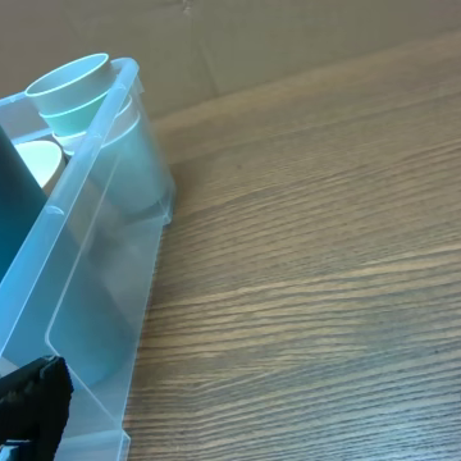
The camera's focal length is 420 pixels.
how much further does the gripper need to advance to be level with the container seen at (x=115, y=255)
18.6 cm along the approach axis.

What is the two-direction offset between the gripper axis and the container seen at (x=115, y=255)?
To line the gripper up with the container seen at (x=115, y=255) in its own frame, it should move 10.4 cm to the left and 6.8 cm down.

